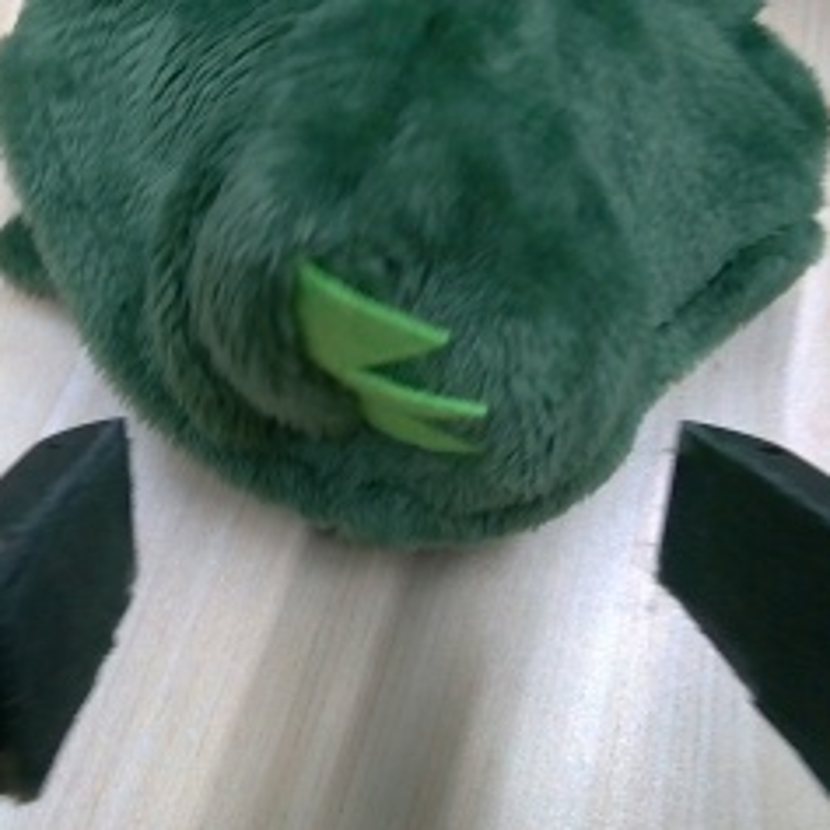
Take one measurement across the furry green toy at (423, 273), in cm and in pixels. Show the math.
Physical span ≈ 16.2 cm
Edges: (8, 273), (796, 273)
Span in pixels = 796 − 8 = 788 px
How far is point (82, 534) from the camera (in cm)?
8.1
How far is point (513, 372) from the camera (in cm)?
10.9
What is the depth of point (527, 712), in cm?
14.0
